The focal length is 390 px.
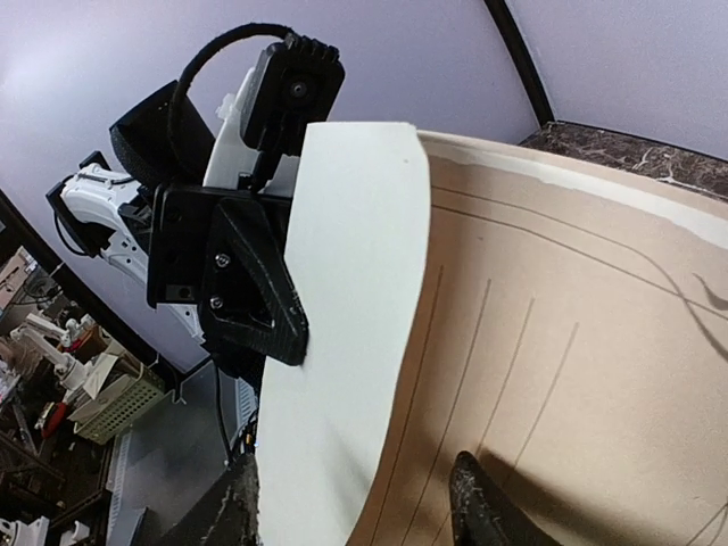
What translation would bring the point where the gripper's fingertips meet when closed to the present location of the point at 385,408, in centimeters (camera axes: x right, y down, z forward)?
(0.7, -2.0, -0.4)

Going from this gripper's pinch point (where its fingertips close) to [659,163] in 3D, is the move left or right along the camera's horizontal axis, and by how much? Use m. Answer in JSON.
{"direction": "right", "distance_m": 0.476}

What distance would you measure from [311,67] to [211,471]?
574mm

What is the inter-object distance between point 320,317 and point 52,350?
1.36m

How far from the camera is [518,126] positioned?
0.78 meters

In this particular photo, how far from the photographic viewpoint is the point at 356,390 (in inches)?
3.98

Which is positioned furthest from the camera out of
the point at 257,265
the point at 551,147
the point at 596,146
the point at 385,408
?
the point at 551,147

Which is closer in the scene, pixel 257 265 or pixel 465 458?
pixel 465 458

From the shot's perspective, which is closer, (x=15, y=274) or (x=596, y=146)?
(x=596, y=146)

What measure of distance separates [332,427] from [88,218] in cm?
42.7

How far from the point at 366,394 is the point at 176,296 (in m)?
0.13

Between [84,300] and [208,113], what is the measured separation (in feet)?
1.42

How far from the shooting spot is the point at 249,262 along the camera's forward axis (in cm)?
14.7

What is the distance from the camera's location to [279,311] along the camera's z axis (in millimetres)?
132

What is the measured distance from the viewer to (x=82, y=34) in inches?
18.19

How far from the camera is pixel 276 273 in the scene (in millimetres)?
140

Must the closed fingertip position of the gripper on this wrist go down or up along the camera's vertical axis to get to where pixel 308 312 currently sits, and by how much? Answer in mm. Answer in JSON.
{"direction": "up", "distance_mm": 39}

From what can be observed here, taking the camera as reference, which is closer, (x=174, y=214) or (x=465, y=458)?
(x=465, y=458)

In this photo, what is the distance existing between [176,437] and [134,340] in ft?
0.72

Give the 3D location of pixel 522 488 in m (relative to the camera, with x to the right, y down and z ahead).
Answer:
(0.044, 0.055, 0.083)

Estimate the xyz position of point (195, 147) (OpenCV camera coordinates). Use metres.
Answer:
(-0.098, -0.078, 0.219)

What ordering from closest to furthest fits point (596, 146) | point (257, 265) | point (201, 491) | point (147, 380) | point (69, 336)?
point (257, 265)
point (201, 491)
point (596, 146)
point (147, 380)
point (69, 336)

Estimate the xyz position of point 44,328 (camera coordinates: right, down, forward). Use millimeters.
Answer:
(-979, 172, 962)

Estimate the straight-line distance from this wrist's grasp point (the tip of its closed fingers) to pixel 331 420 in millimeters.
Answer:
20

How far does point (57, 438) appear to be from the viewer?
2639 mm

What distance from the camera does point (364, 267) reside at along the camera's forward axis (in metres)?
0.10

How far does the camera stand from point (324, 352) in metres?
0.12
